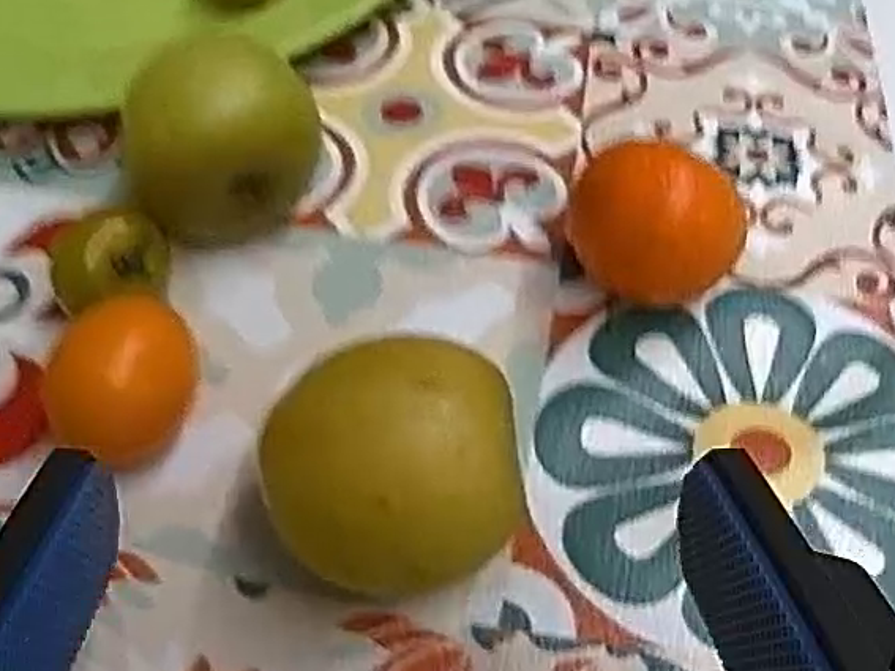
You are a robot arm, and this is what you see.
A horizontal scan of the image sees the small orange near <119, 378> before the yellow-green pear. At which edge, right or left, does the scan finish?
right
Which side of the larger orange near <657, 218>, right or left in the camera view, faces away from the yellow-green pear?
right
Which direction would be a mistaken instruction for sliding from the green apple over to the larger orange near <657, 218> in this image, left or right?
left
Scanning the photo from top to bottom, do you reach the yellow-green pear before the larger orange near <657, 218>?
no
